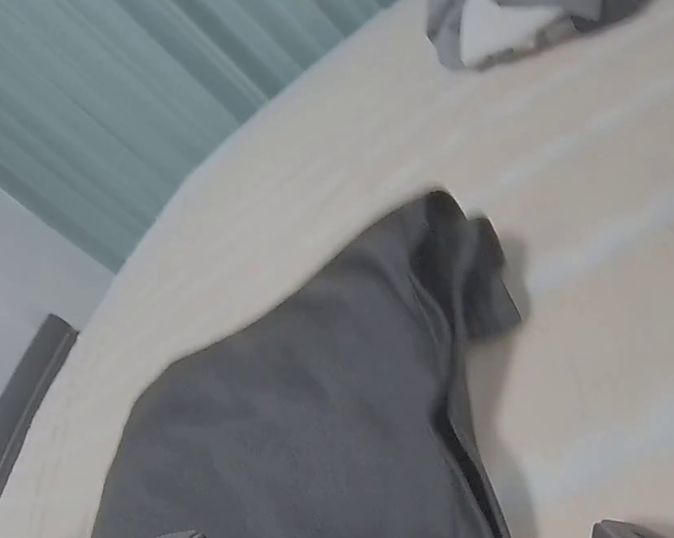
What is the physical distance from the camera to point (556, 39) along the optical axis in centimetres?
28.1

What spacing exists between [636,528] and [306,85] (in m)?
1.12

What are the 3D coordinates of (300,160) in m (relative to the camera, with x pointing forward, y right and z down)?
(0.531, -0.047, -0.137)

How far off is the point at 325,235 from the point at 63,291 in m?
2.60

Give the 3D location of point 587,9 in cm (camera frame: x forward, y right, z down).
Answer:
(23.4, 16.2, -18.3)

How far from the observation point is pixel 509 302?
149mm

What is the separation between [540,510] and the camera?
98mm

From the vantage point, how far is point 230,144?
1341mm

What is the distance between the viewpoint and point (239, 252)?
457mm

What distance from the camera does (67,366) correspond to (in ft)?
3.22

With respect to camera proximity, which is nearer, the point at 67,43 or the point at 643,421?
the point at 643,421

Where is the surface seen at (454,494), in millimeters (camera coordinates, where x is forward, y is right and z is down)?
(111, 35, 68)

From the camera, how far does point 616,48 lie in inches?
8.63

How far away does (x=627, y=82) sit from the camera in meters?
0.19

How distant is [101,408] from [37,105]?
6.701ft

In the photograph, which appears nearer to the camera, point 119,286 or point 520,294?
point 520,294

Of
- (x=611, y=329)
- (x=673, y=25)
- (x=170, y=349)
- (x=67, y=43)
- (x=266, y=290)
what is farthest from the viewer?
(x=67, y=43)

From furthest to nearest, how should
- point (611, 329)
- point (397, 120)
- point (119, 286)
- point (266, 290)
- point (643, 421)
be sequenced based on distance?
point (119, 286), point (397, 120), point (266, 290), point (611, 329), point (643, 421)

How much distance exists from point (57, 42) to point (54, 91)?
0.26m

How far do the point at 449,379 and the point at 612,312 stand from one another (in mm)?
60

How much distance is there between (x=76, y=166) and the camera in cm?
206.7

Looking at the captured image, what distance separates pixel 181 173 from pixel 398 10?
4.606 feet

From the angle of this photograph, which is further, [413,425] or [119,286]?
[119,286]
